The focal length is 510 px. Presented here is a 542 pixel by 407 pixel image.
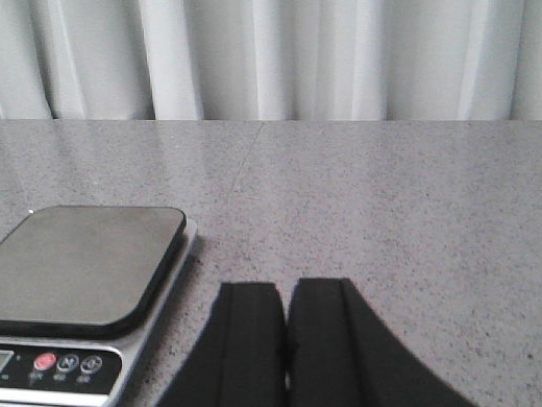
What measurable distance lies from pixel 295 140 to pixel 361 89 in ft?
0.392

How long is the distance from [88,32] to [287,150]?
33.8 centimetres

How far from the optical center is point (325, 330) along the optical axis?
9.3cm

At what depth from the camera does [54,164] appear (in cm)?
61.2

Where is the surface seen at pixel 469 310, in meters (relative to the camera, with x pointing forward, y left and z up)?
(0.367, -0.140, -0.075)

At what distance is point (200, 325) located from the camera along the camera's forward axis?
0.367 meters

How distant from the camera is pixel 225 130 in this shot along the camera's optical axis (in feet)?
2.260

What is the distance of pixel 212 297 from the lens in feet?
1.287

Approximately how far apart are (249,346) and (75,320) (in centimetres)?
26.9

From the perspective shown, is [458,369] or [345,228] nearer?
[458,369]

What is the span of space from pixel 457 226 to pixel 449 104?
285 millimetres

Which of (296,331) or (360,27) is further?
(360,27)

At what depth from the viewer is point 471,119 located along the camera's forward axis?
678mm

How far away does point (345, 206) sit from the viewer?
50.0 centimetres

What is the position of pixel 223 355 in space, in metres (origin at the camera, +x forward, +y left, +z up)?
(0.085, 0.008, -0.024)

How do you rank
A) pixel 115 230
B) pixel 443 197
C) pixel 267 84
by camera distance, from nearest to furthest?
pixel 115 230 → pixel 443 197 → pixel 267 84

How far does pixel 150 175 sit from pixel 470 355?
0.381 m

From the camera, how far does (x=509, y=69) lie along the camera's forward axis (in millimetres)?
649

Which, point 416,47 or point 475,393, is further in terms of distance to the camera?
point 416,47

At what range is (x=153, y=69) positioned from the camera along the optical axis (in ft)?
2.372

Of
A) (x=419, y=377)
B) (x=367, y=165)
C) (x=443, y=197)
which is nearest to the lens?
(x=419, y=377)

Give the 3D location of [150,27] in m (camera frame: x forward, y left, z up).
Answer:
(0.701, 0.166, 0.242)

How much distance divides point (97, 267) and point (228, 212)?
0.516 feet
